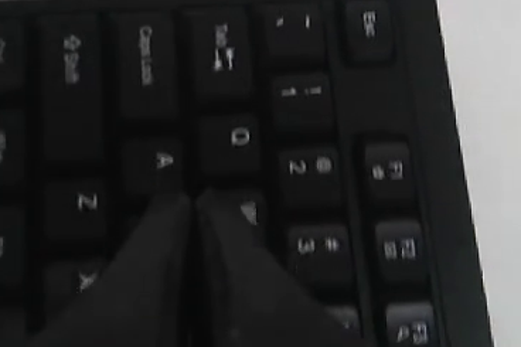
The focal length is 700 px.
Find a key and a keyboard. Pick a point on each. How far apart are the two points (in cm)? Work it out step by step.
Key: at (68, 37), depth ≈ 17.5 cm
Keyboard: at (299, 98), depth ≈ 17.2 cm
Difference across the image ≈ 5.9 cm
Depth difference = 17.5 − 17.2 = 0.3 cm
Straight-line distance = √(difference across the image² + depth difference²) = √(5.9² + 0.3²) = 5.9 cm
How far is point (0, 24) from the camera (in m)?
0.177
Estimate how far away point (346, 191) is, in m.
0.168
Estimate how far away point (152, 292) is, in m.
0.082
